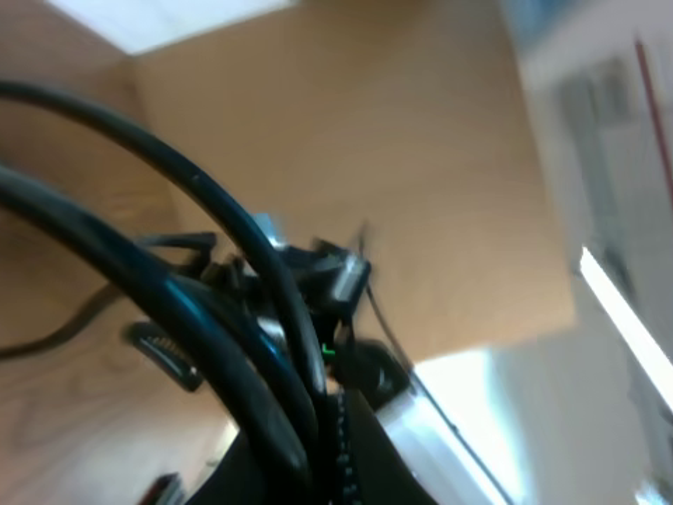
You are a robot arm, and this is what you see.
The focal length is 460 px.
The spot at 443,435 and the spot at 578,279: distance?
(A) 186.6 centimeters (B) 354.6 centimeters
B
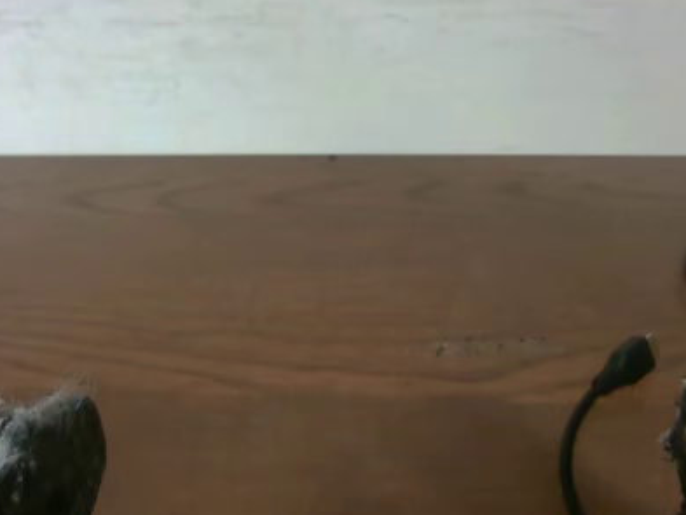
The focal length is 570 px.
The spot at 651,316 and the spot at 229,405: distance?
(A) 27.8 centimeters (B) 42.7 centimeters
A
